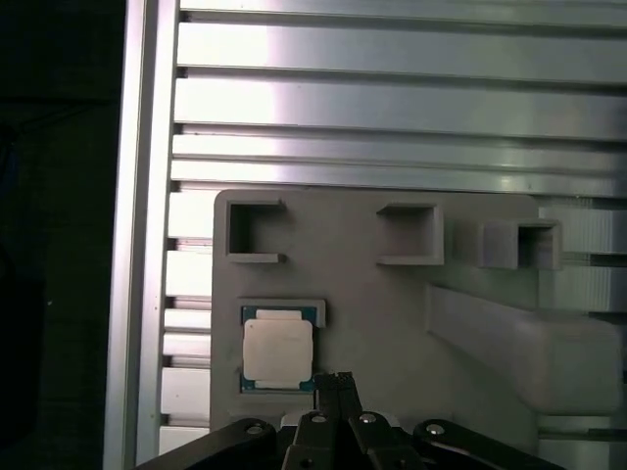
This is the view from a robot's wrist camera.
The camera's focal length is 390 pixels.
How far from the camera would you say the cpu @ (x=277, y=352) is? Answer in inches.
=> 10in.
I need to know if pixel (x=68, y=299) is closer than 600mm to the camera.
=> nope
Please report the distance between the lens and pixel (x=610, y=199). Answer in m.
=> Depth: 0.27m.
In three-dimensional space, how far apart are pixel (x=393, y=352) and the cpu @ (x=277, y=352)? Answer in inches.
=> About 3in, straight-line.
